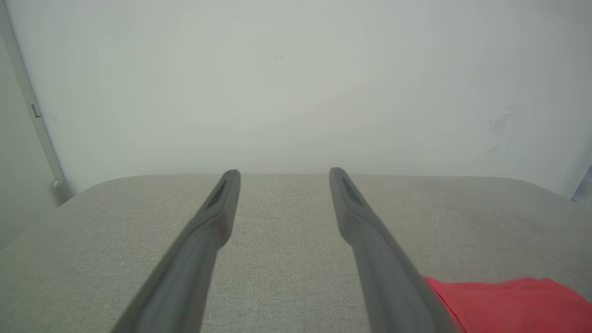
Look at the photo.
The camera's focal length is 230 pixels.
[request] What depth does the camera see point 539,30 at? Tell me briefly.
[reply] The camera is 24 in from point 539,30.
[request] Find the depth of point 421,258. Tell me briefly.
[reply] That's 12 in.
[request] Please tell me whether point 45,192 or point 485,156 is farther from the camera. Tell me briefly.
[reply] Farther: point 485,156
[request] Are the camera and point 546,138 separated by more than 70 in? Answer yes or no.
[reply] no
[request] In terms of distance to the camera, which is greater: point 310,236 or point 459,135? Tell me briefly.
[reply] That's point 459,135.
[request] How far is it from point 459,135 over to point 45,192? Tell me briefly.
[reply] The distance is about 51 in.
[request] what's the real distance point 546,138 to point 421,258
Tell me briefly.
[reply] Around 35 in, point to point.
[request] What is the direct line distance between point 310,236 and point 485,156? Tell me briefly.
[reply] ~31 in
